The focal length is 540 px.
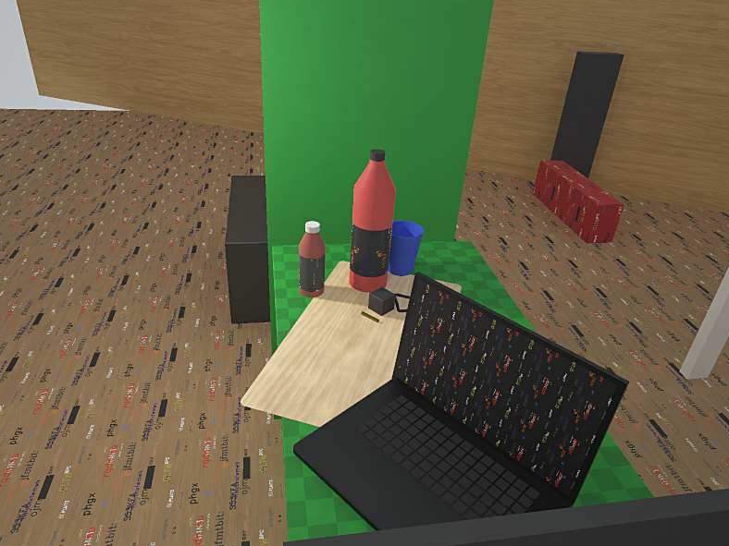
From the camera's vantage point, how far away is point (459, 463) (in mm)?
806

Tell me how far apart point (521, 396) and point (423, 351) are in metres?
0.178

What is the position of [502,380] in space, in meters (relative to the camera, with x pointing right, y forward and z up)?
(0.203, 0.797, -0.158)

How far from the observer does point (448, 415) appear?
34.84 inches

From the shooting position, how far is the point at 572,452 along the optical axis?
2.436 ft

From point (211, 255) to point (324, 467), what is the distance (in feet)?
7.236

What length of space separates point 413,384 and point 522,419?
0.200m

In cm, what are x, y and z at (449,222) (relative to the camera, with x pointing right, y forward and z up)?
(24.8, 159.2, 14.9)

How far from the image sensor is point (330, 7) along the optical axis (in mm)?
1244

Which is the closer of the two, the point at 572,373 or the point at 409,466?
the point at 572,373

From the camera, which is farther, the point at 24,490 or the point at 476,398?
the point at 24,490

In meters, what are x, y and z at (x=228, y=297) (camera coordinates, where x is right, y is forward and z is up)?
(-0.631, 2.504, -0.116)

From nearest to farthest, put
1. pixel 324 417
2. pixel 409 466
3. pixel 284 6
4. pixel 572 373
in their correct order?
1. pixel 572 373
2. pixel 409 466
3. pixel 324 417
4. pixel 284 6

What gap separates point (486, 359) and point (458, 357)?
0.164 ft

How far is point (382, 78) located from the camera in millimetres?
1346

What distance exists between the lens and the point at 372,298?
1.140 m

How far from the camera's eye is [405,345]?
91.8 centimetres

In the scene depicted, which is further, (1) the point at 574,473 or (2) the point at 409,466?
(2) the point at 409,466

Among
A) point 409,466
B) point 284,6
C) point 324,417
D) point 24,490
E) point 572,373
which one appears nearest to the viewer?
point 572,373

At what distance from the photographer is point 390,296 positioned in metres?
1.136

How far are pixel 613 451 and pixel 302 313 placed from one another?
0.623m

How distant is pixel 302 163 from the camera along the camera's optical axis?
56.05 inches

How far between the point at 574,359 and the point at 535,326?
182.1cm
